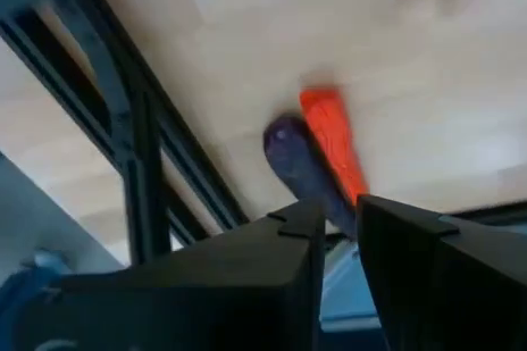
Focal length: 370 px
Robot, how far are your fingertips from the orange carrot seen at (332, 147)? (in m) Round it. 0.18
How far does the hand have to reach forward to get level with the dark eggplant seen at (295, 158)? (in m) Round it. 0.17
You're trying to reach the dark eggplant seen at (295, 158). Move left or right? left
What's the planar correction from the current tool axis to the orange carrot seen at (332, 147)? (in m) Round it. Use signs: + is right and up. [0.01, -0.04]
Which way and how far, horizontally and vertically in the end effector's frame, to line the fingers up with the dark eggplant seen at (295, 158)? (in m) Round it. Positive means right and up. [-0.01, -0.05]
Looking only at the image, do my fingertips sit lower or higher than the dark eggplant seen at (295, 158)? lower
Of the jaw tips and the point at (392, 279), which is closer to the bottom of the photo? the point at (392, 279)
